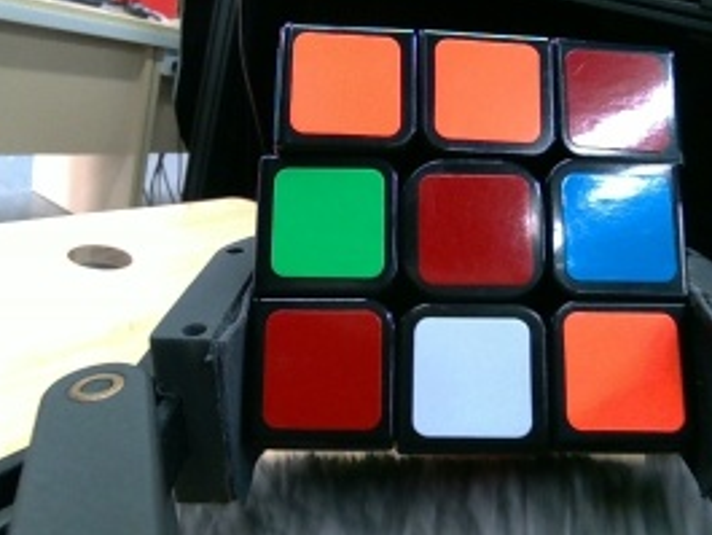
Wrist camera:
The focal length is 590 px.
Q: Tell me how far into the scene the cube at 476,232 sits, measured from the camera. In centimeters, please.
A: 8.5 cm
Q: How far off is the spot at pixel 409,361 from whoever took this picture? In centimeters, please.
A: 8.3 cm
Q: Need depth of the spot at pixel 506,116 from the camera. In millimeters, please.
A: 88 mm
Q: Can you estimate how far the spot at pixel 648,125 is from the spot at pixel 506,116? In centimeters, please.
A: 2.3 cm
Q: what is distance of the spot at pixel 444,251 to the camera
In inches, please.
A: 3.4 in
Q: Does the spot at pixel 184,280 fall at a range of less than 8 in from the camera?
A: no
